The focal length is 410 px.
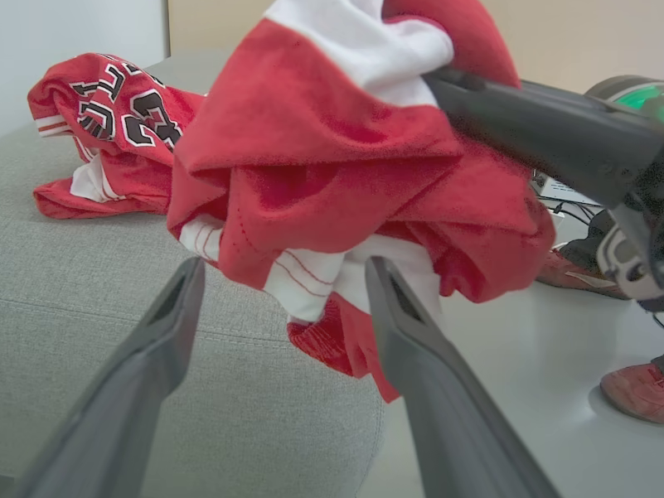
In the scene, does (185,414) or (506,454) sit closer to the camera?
(506,454)

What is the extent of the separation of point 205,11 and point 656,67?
4.574 feet

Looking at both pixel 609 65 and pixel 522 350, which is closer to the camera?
pixel 522 350

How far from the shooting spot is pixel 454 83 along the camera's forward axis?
0.430 feet

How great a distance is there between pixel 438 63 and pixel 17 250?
1.167ft

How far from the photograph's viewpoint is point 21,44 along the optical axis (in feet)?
2.036

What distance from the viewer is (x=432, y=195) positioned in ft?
0.394

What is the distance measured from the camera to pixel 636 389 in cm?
71.6

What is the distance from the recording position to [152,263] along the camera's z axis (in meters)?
0.330

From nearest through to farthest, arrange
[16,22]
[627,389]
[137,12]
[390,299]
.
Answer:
[390,299] < [16,22] < [627,389] < [137,12]

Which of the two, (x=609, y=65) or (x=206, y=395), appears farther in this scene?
(x=609, y=65)

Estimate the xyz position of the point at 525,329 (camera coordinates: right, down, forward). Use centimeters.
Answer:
(37.2, 15.6, 85.3)

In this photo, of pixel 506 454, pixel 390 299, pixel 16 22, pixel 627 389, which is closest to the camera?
pixel 506 454

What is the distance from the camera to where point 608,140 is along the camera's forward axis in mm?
132

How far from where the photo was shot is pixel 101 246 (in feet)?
1.081

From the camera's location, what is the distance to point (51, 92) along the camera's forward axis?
0.974 ft

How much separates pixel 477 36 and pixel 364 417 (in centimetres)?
30.9

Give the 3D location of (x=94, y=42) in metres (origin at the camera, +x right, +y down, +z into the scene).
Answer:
(-0.544, -0.476, 0.844)

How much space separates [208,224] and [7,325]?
27.6 centimetres

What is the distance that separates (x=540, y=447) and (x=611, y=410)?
173mm

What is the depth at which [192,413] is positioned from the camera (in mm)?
314

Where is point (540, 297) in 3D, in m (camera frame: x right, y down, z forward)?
(0.444, 0.104, 0.944)

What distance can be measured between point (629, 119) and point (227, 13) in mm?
1322
